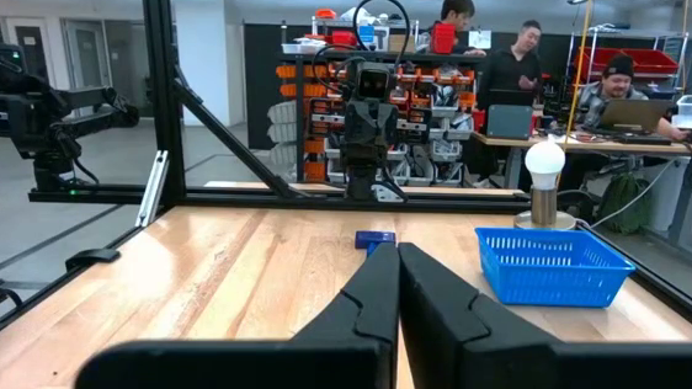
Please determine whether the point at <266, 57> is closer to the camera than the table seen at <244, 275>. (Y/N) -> N
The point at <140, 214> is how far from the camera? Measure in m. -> It's roughly 0.670 meters from the lens.
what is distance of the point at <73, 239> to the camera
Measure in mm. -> Approximately 2610 millimeters.
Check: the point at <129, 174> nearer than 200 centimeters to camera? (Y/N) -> N
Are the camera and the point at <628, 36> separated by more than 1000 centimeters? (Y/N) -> N
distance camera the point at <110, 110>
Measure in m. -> It's about 0.919 meters away.
